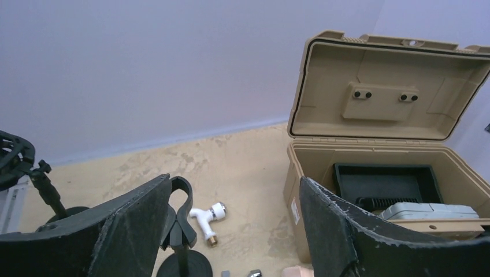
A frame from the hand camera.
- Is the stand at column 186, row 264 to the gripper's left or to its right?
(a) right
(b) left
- b
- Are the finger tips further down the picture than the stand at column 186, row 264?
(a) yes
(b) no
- b
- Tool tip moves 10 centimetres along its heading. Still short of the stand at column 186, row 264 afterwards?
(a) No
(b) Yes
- a
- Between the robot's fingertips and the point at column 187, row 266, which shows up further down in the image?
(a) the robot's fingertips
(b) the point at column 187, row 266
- b
